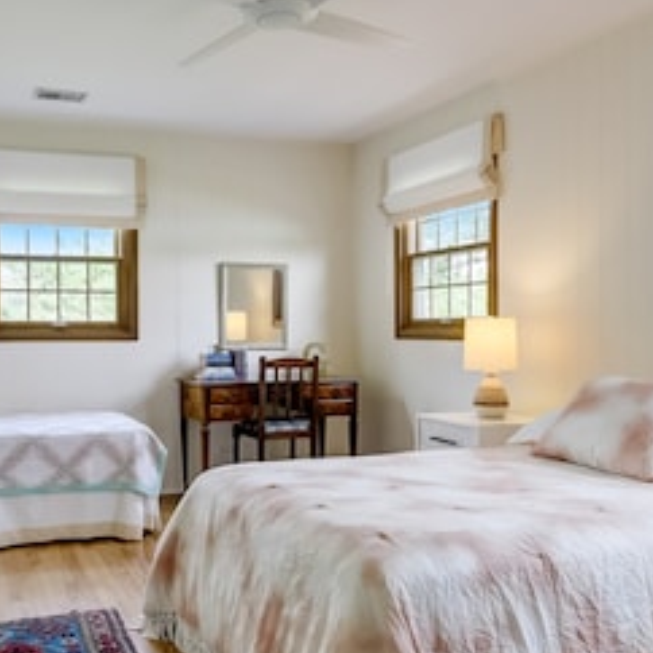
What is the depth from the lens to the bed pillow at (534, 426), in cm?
331.6
